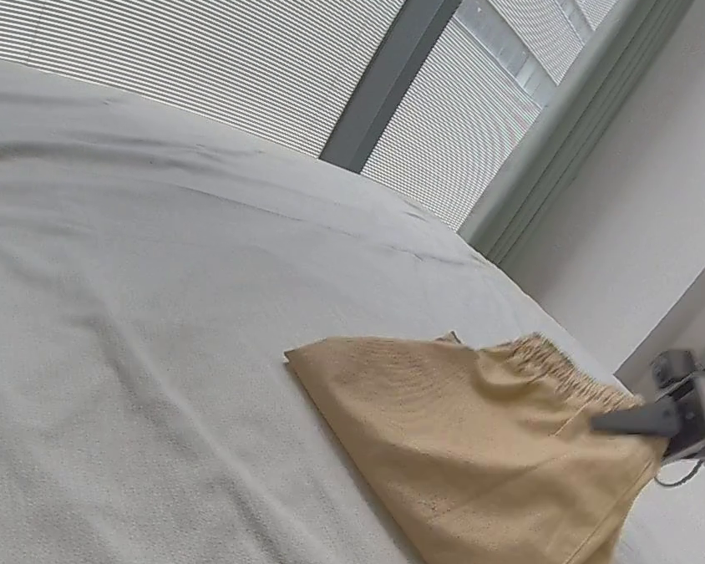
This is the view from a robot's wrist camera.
The camera sees the spot at pixel [235, 536] at a depth of 17.8 centimetres.
In this image, the depth of the spot at pixel [251, 339] is roughly 33.0 centimetres.
Between the spot at pixel [702, 551] and the spot at pixel [13, 391], the more distant from the lens is the spot at pixel [702, 551].
Relative to the camera, the spot at pixel [425, 38] sits at a depth of 139.0 centimetres.
Measured from the camera, the spot at pixel [106, 108] sits behind the spot at pixel [481, 389] by 37.7 centimetres.
